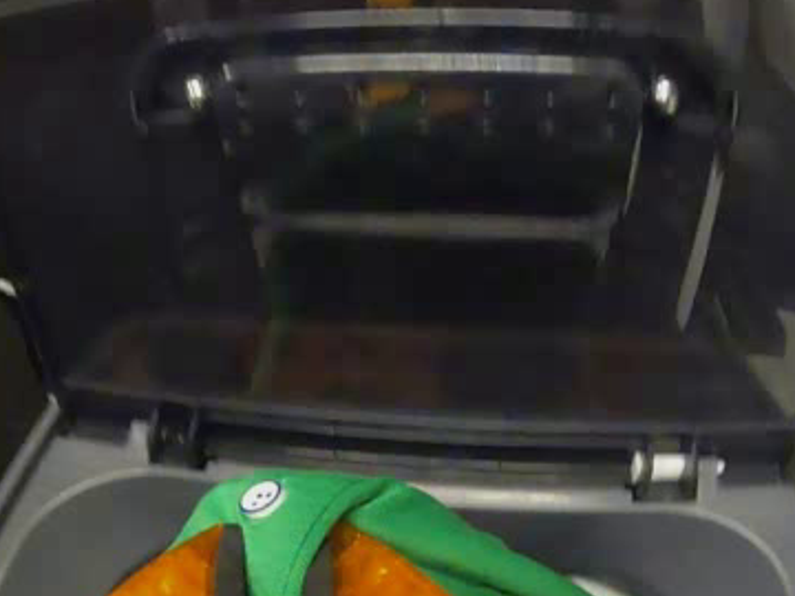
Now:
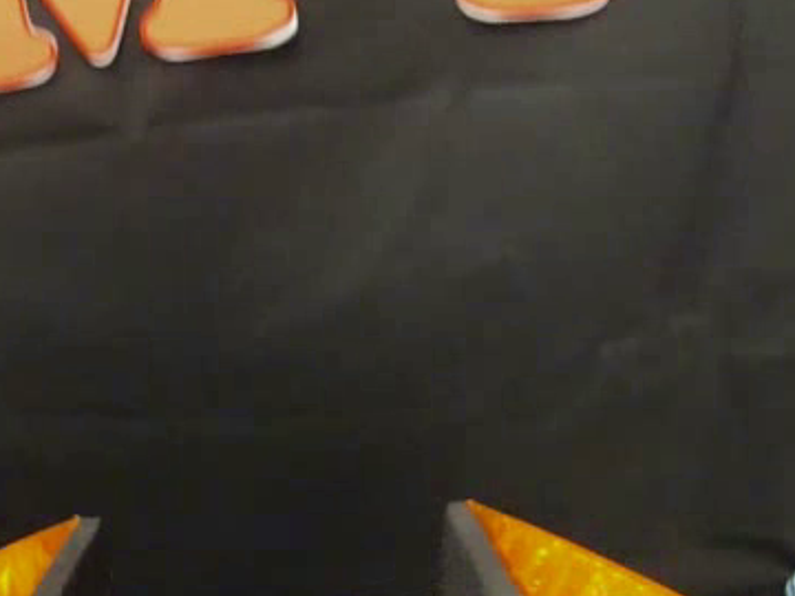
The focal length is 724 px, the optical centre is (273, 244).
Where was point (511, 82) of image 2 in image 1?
out of view
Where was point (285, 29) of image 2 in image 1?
out of view
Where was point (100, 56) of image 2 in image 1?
out of view
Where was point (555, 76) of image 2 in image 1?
out of view
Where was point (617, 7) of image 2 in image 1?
out of view
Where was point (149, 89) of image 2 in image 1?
out of view
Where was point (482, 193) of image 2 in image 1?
out of view
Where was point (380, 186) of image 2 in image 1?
out of view
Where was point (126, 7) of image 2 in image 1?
out of view
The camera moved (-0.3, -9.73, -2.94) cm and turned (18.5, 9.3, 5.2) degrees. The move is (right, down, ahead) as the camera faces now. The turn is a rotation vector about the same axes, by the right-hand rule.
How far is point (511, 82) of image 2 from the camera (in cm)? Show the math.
Match in image 1: out of view, so can't triangulate
Depth ≈ 67.7 cm
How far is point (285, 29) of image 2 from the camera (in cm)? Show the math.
Match in image 1: out of view, so can't triangulate
Depth ≈ 68.5 cm
